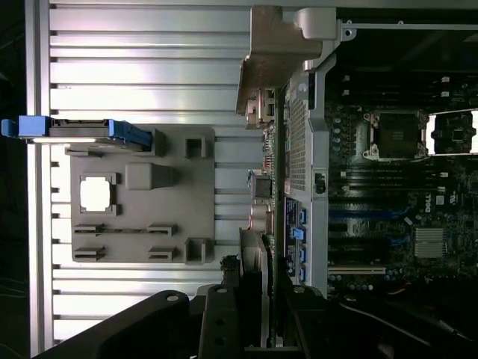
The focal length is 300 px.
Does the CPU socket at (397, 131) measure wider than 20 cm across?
Nope.
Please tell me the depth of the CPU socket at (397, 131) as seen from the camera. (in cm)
43.0 cm.
